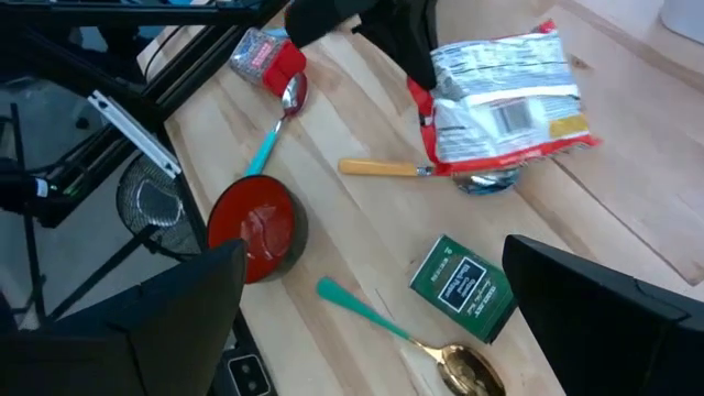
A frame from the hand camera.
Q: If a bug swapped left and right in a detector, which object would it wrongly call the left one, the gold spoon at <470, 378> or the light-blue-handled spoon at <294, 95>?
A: the gold spoon
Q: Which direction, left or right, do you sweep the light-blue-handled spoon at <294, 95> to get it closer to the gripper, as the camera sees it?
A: right
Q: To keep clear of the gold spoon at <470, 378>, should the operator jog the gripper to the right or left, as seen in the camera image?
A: left
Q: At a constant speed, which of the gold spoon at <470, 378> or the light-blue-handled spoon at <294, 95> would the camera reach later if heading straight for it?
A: the light-blue-handled spoon
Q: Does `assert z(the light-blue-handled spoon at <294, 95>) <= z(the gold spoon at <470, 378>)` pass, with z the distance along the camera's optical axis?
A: no
